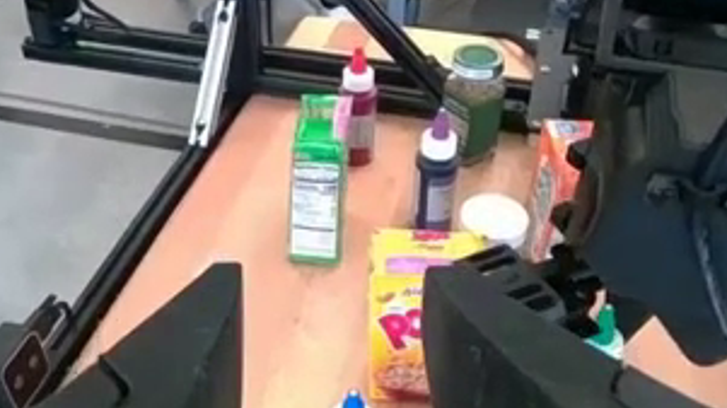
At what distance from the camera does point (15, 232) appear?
Estimated at 73.7 in.
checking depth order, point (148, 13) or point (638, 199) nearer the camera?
Point (638, 199) is closer.
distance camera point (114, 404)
That's 2.6 in.
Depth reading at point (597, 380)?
Around 3.0 in.
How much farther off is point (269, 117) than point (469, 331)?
The gap is 28.6 in.
